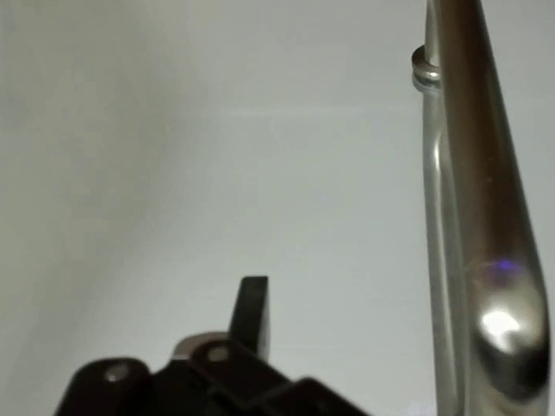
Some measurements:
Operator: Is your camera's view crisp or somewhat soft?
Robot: Somewhat soft and blurry.
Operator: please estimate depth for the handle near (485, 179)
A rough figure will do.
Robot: approx. 6 inches
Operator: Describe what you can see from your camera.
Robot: A shiny metal bar runs down the right side, in front of a plain pale surface and joined to a small round metal fitting near the top. Part of a dark gripper shows at the bottom. The rest of the view is mostly empty.
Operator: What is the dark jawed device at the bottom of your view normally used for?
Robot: It is a gripper, used for grasping and holding objects.
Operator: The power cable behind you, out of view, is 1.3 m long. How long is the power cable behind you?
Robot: 1.3 m
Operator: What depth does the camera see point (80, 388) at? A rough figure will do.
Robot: approx. 4 inches
